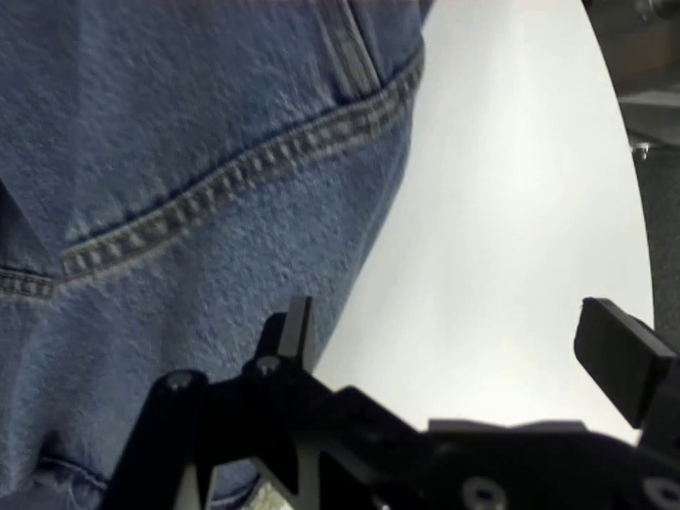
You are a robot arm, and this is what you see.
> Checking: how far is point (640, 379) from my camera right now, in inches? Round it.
5 inches.
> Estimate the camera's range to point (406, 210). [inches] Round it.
13 inches.
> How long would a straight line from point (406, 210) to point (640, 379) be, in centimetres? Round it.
22 centimetres.
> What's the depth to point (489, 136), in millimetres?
341 millimetres.
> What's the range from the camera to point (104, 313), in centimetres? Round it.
18 centimetres.
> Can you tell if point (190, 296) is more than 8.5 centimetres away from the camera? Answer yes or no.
Yes.
